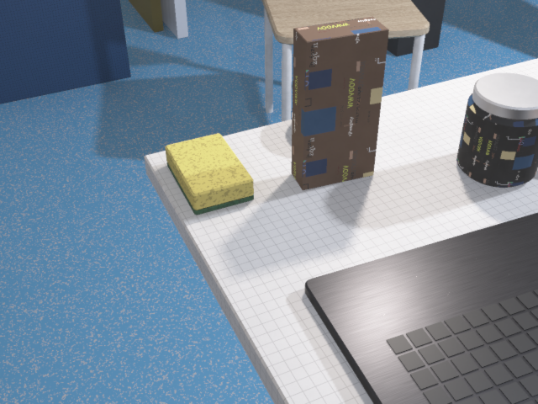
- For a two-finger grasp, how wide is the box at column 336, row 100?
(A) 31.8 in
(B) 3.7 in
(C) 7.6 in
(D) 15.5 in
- (B)
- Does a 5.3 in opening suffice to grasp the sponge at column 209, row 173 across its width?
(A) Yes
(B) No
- (A)
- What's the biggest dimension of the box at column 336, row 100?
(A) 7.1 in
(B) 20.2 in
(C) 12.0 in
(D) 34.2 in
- (A)
